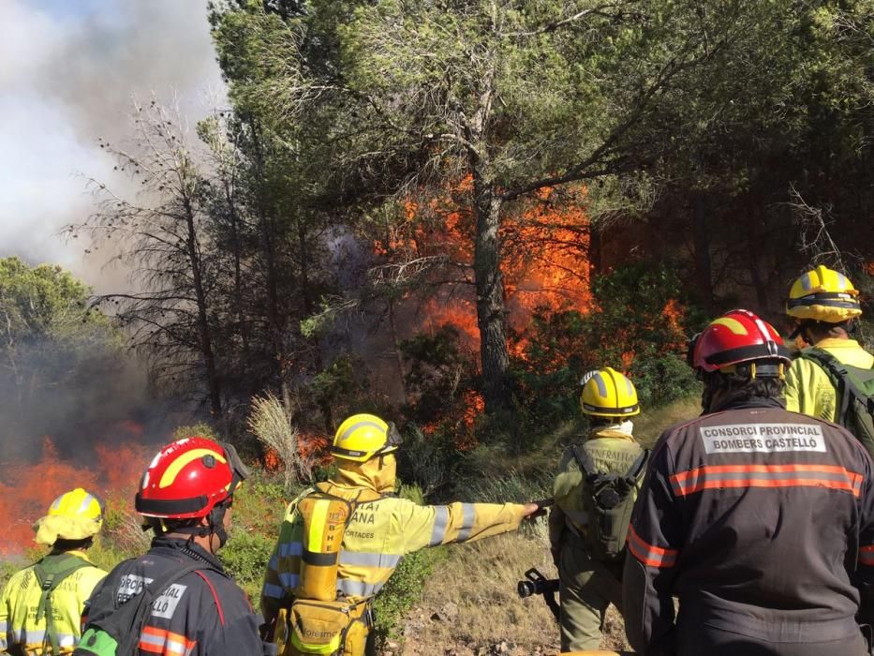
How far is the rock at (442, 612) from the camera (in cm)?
563.3
